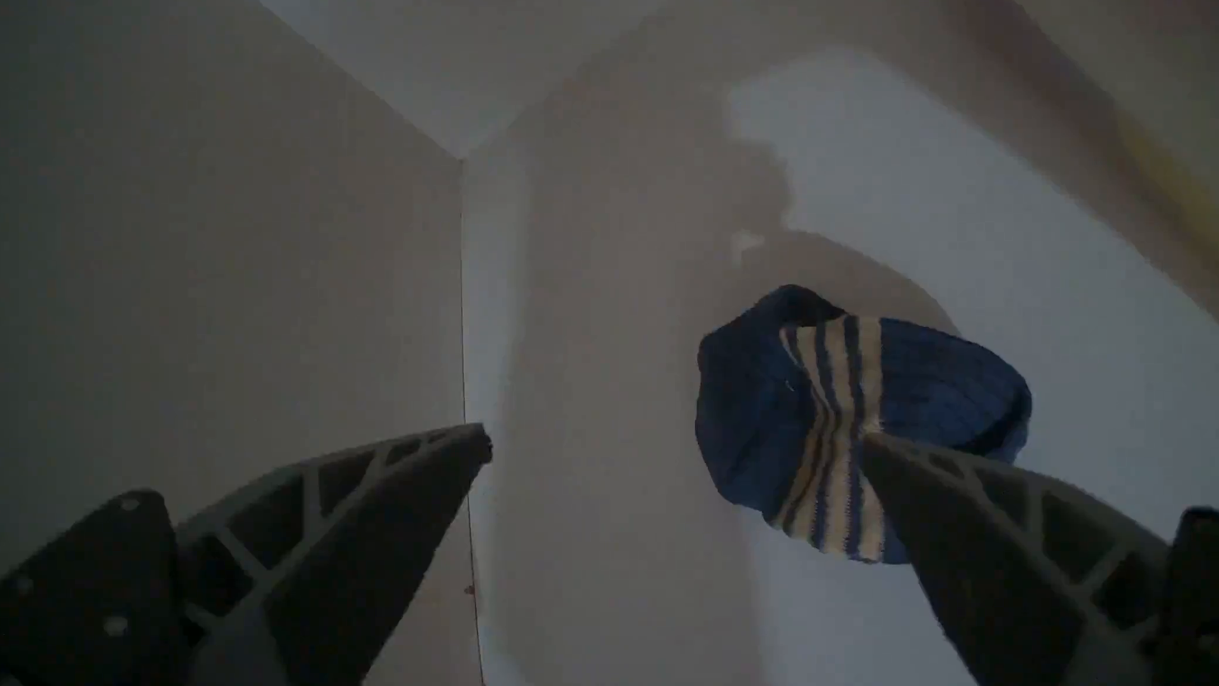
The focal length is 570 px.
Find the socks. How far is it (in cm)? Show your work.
Location: (859, 388)
Edge pixels: (815, 547), (886, 318)
Apparent span = √((886 - 815)² + (547 - 318)²) = 240 px
Real span ≈ 8.2 cm
Depth = focal length · real span / apparent span = 570 · 8.2 / 240 = 19.5 cm
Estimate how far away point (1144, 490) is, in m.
0.170
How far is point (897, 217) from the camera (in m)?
0.271
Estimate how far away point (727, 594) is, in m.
0.237
